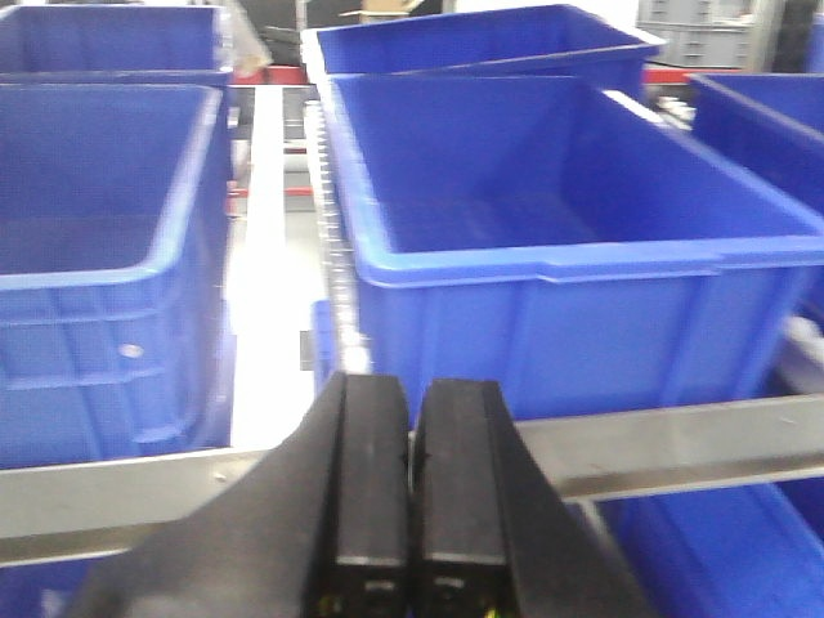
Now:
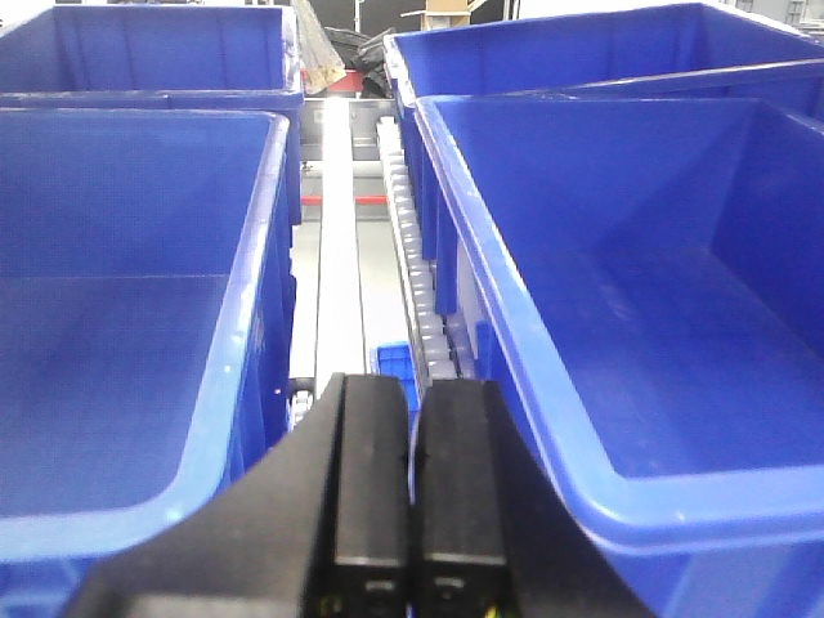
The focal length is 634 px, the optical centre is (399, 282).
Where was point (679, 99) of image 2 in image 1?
[520, 77]
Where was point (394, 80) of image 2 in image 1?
[304, 64]
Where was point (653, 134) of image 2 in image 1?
[504, 104]
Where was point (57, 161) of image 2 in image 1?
[37, 124]
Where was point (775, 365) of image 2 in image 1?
hidden
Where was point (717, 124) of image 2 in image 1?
[550, 95]
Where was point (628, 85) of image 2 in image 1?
[484, 66]
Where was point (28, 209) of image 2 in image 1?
[14, 163]
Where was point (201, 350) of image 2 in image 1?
hidden
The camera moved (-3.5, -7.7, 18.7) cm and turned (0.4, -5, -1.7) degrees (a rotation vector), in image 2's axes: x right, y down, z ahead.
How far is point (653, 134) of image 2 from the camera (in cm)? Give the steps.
In image 1: (504, 104)
Lens distortion: small
With the camera's turn undone = (504, 104) rotated by (-0.4, 5, 1.7) degrees = (567, 110)
Disparity in x = 567 - 653 = -86 px
Pixels from centre = 567 - 399 = 168 px
Depth = (focal length * move right - pixels from centre * move ahead) / disparity = (634 * (-3.5) - 168 * 18.7) / (-86) = (-2219 - 3141.6) / (-86) = -5360.6 / (-86) = 62.3 cm
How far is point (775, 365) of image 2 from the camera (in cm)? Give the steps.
In image 1: hidden, so can't triangulate
Depth by eye ~ 53.1 cm
